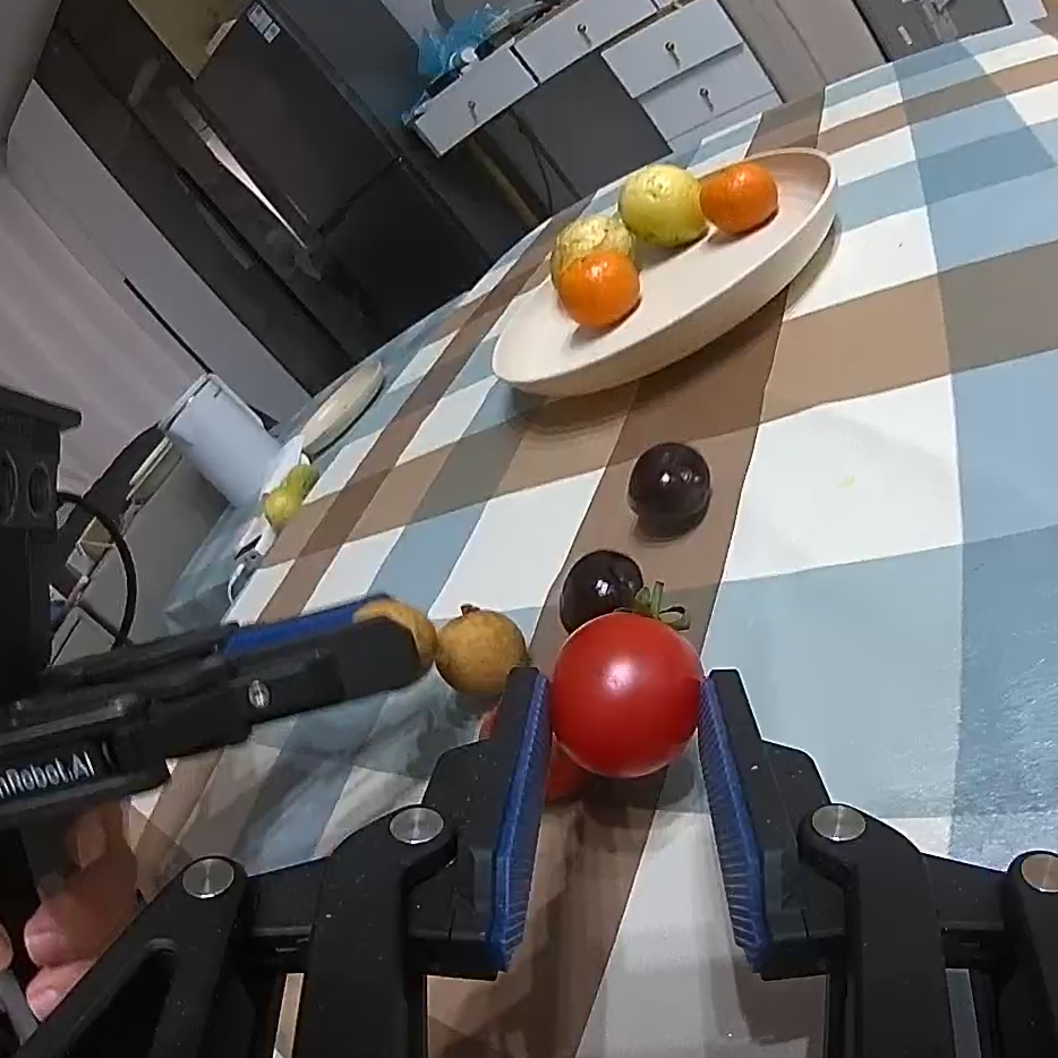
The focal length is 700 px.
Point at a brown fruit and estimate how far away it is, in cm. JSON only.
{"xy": [478, 648], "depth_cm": 19.3}
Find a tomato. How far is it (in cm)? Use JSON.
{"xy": [623, 673], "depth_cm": 12.3}
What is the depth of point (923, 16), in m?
1.312
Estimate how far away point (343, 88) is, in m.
1.825
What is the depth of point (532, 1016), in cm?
12.8
